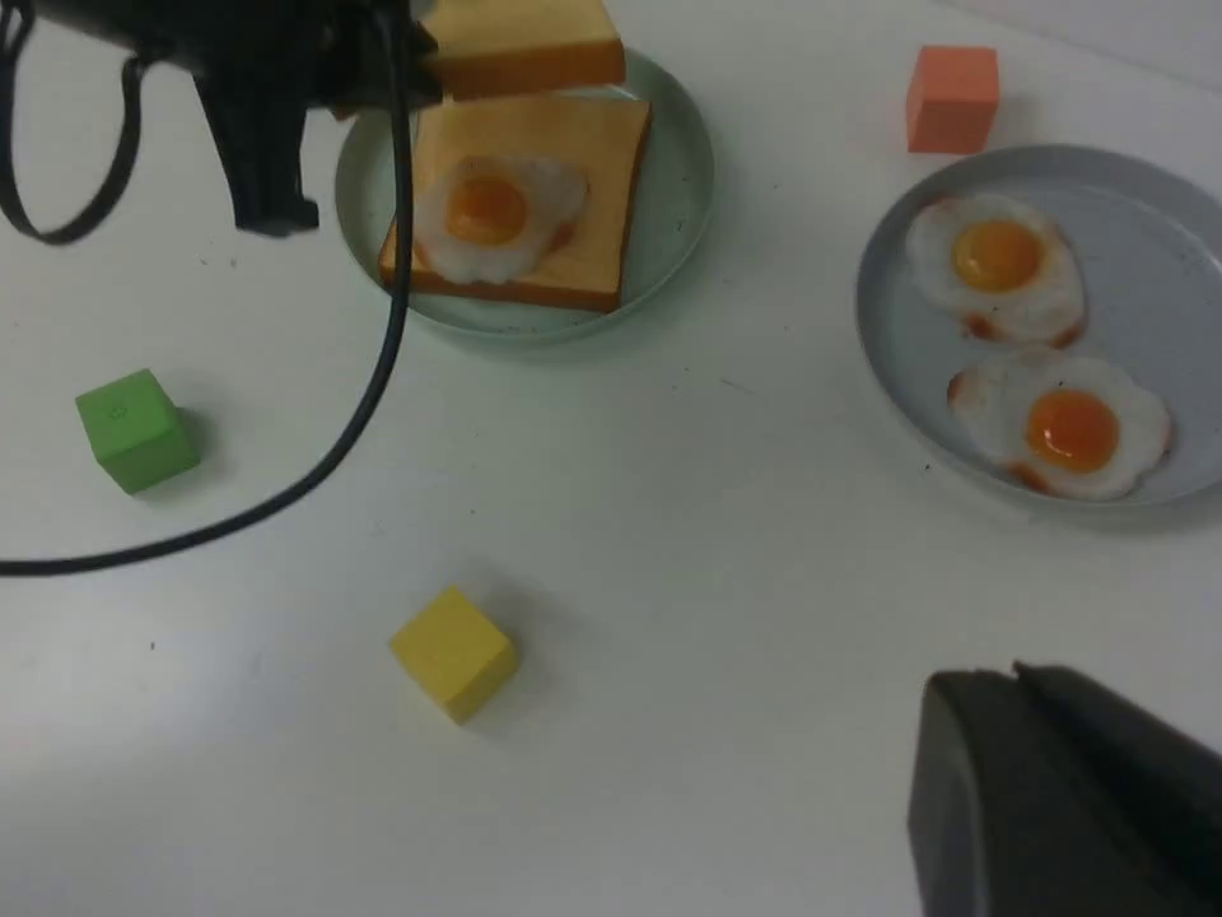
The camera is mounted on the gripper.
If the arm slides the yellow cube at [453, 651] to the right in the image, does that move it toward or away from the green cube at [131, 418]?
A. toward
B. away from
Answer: B. away from
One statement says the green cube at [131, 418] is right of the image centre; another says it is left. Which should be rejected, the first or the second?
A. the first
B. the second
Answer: A. the first
